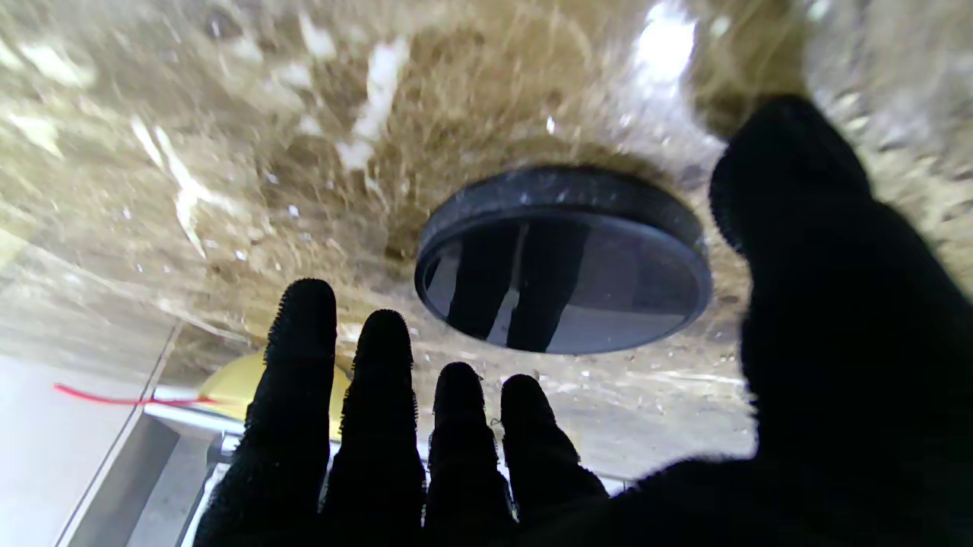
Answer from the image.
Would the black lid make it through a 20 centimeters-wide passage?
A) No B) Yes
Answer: B
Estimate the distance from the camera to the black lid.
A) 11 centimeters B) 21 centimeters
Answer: A
